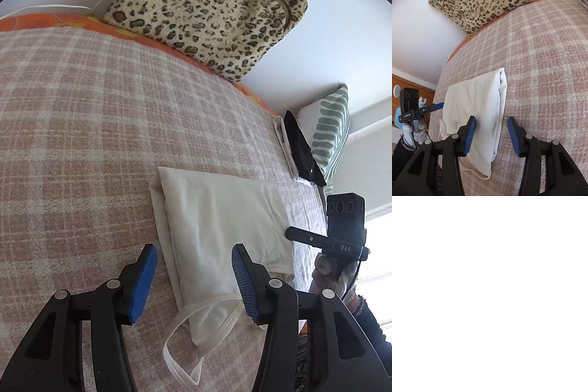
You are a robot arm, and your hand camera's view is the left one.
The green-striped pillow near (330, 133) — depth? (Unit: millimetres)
679 mm.

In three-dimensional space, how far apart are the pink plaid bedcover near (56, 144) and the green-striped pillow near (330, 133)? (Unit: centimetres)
97.9 cm

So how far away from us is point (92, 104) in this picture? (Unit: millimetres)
Approximately 135 mm.

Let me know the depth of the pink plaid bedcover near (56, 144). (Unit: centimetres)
Roughly 10.5 cm from the viewpoint.

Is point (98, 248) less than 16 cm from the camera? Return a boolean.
True

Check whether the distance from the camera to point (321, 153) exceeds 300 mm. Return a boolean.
True

